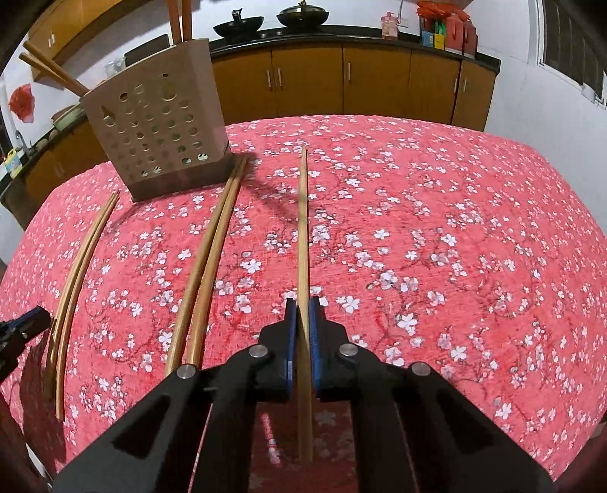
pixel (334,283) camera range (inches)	5.5
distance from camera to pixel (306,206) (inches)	7.3
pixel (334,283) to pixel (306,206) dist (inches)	2.8
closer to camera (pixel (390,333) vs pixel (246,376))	pixel (246,376)
